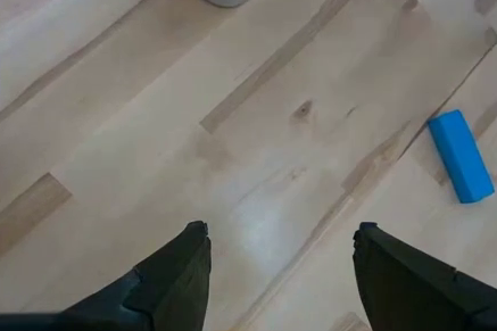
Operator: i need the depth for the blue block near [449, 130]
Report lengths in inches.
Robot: 11.7
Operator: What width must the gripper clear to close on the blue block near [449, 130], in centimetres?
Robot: 2.7
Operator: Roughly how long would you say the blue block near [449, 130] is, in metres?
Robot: 0.075
